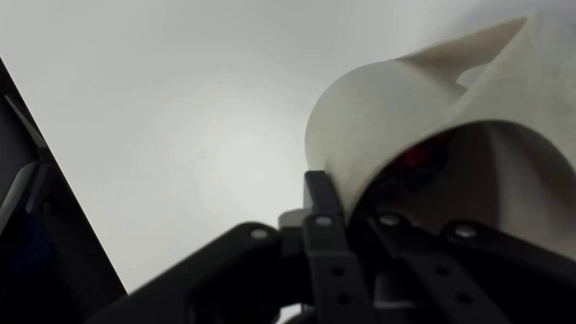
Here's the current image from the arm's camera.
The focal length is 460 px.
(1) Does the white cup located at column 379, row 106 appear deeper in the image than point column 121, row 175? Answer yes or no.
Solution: no
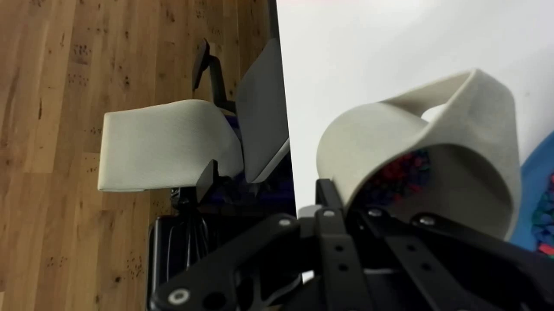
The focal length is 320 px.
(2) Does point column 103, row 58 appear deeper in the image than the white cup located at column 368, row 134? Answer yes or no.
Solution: yes
